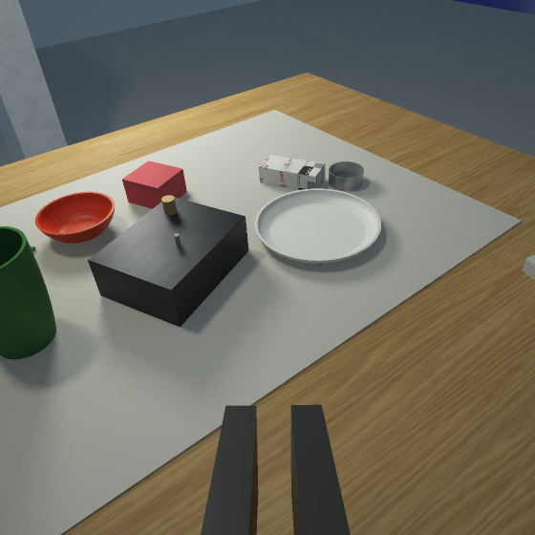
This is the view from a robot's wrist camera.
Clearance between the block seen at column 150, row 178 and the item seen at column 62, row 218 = 1.2 inches
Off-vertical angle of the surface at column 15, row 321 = 4°
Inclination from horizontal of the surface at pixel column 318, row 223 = 0°
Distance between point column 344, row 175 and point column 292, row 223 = 4.8 inches
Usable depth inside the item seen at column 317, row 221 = 0.4 inches
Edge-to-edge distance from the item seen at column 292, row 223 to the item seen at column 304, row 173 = 0.5 inches
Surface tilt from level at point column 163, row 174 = 0°
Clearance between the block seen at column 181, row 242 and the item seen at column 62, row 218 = 2.1 inches
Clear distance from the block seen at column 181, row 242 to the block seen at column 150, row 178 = 1.7 inches
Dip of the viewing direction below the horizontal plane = 40°
